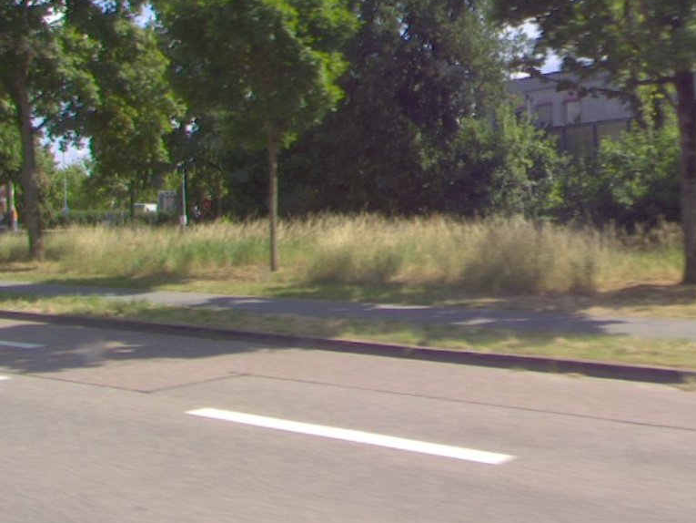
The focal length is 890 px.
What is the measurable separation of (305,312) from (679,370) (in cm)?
755

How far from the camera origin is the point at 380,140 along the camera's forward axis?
40159 mm

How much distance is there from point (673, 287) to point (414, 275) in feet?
18.2

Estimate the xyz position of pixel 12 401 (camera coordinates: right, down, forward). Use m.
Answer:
(-2.87, 1.17, 8.78)

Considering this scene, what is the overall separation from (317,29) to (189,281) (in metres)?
6.05

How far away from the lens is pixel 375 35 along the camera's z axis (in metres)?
41.7

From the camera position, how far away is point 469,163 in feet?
125

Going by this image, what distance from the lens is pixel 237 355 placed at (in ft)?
37.4

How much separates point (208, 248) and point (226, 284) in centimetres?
397

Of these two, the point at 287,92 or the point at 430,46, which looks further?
the point at 430,46

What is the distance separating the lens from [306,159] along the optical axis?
42192 millimetres

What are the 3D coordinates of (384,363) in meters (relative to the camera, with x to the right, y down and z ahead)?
(0.45, 1.11, 10.42)

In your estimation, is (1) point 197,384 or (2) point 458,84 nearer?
(1) point 197,384

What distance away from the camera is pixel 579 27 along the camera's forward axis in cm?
1478

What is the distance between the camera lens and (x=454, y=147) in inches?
1530

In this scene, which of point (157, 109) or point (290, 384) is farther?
point (157, 109)

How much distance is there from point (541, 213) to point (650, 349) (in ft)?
71.1

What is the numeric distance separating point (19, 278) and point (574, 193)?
1683cm

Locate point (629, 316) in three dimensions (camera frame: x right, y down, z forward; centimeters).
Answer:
(408, 79, 1259)

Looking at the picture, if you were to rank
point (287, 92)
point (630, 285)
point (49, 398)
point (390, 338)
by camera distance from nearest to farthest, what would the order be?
point (49, 398) < point (390, 338) < point (630, 285) < point (287, 92)

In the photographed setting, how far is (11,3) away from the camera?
81.2ft

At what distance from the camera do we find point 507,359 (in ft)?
32.3

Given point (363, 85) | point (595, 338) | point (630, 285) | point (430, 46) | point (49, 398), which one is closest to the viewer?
point (49, 398)
